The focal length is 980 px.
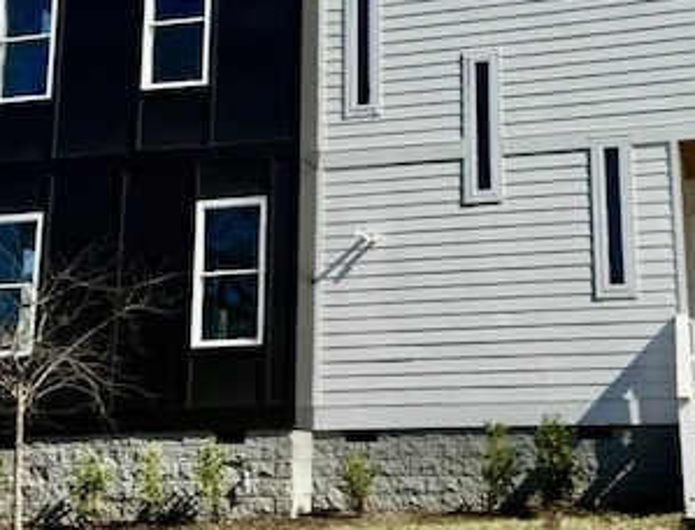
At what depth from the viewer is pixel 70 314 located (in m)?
11.1

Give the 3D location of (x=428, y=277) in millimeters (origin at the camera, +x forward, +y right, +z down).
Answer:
(10231, 861, 128)

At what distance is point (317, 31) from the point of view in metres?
11.0

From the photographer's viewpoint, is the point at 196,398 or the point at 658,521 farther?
the point at 196,398

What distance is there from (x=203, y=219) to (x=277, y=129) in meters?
1.27

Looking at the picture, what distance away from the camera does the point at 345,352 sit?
1044cm

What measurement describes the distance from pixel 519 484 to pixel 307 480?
2.22m

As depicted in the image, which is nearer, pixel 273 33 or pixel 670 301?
pixel 670 301

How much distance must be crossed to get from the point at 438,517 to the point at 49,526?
4.06m

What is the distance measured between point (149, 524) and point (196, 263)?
105 inches

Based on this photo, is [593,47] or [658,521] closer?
[658,521]

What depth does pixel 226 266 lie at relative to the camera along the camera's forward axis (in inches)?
423

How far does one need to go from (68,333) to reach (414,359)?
12.5 ft

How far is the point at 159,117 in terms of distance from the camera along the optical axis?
1127 centimetres

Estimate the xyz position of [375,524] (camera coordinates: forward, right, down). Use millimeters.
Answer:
(9186, 280, 2364)

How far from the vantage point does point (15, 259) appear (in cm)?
1167

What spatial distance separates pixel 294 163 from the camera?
10529mm

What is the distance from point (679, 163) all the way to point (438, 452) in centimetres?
378

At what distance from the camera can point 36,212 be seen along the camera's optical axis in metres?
11.6

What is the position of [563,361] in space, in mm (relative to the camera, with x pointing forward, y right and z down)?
(9556, 2139, 952)

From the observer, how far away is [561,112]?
9.98 metres
